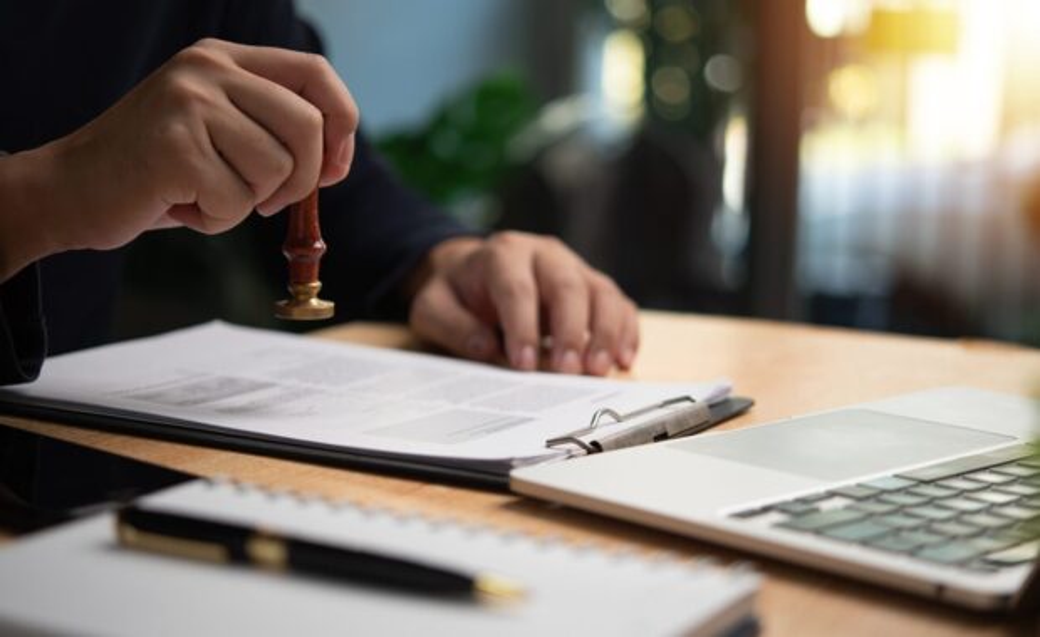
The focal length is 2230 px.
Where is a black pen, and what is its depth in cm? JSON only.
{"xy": [294, 554], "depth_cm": 67.9}
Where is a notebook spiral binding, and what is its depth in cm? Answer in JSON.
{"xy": [487, 532], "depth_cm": 71.4}
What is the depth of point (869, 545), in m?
0.755
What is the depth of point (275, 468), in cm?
87.7
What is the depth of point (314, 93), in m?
0.914
